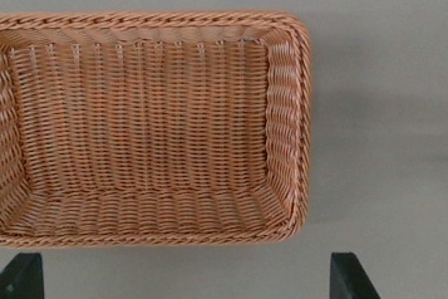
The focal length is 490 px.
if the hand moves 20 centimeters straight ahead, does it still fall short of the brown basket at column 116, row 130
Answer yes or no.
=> yes
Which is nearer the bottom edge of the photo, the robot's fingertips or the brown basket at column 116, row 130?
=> the robot's fingertips
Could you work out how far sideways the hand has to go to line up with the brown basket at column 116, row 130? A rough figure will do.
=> left 10 centimeters
